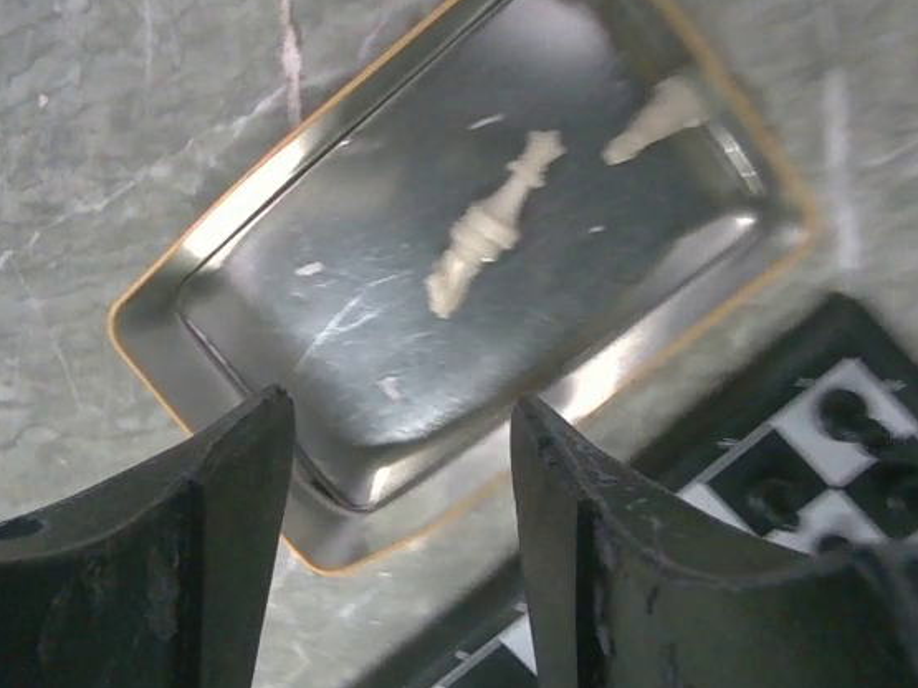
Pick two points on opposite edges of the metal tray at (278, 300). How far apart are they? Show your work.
Actual span ≈ 14.6 cm
Edge pixels: (333, 99), (592, 413)
Span in pixels = √((592 − 333)² + (413 − 99)²) = 407 px
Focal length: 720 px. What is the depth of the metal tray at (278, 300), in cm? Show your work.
Depth = focal length × actual span ÷ span in pixels = 720 × 14.6 ÷ 407 = 25.8 cm
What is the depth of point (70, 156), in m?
0.269
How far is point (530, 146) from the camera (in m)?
0.245
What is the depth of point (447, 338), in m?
0.264
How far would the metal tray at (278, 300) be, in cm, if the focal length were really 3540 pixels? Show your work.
Depth = focal length × actual span ÷ span in pixels = 3540 × 14.6 ÷ 407 = 127.0 cm
